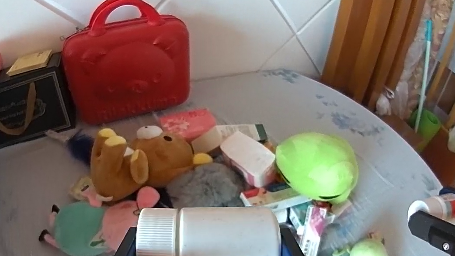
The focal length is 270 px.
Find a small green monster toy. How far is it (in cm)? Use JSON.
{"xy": [318, 164], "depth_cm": 36.8}
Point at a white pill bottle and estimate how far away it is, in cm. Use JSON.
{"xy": [192, 245], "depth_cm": 9.7}
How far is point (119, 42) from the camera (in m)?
0.51
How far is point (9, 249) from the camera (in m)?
0.38
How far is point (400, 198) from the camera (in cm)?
51.5
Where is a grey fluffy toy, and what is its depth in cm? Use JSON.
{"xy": [214, 184], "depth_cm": 39.9}
